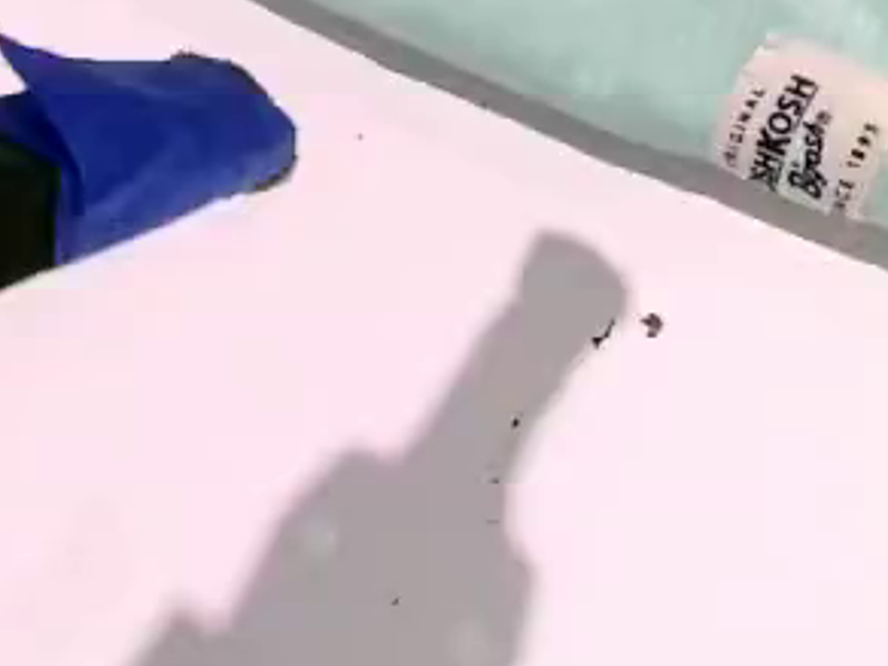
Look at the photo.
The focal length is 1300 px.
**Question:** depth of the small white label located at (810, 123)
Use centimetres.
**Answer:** Approx. 16.0 centimetres.

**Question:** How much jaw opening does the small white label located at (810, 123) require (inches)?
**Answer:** Approx. 0.8 inches.

